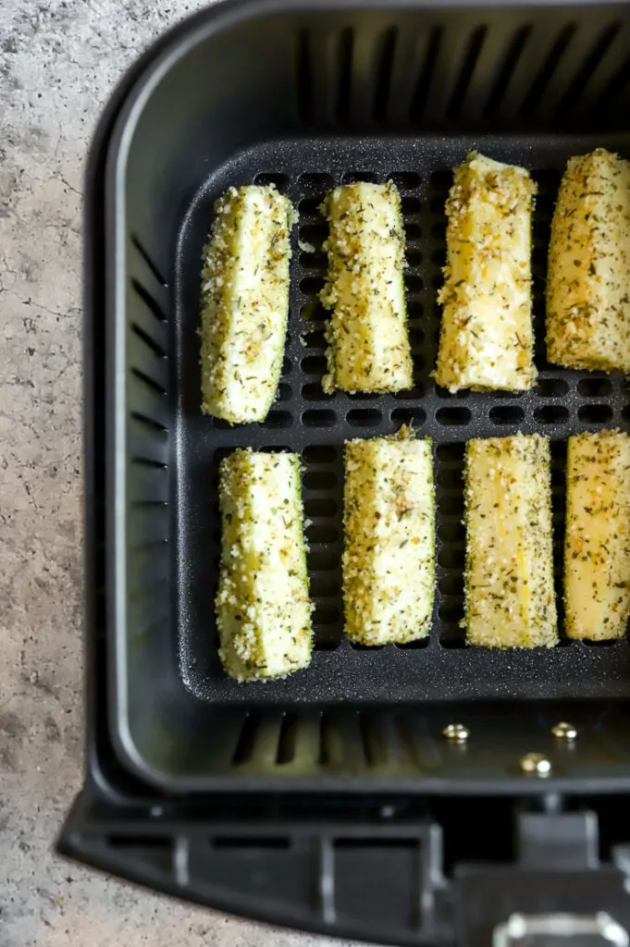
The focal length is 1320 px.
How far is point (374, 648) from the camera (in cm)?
43.0
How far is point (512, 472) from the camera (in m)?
0.425
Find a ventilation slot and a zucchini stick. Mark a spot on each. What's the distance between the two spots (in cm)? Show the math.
Ventilation slot: pixel (384, 74), depth ≈ 41.0 cm
Zucchini stick: pixel (244, 302), depth ≈ 42.1 cm
Offset in the image plane ≈ 8.2 cm
Depth offset = 42.1 − 41.0 = 1.1 cm
Straight-line distance = √(offset in the image plane² + depth offset²) = √(8.2² + 1.1²) = 8.3 cm
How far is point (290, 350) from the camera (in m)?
0.436
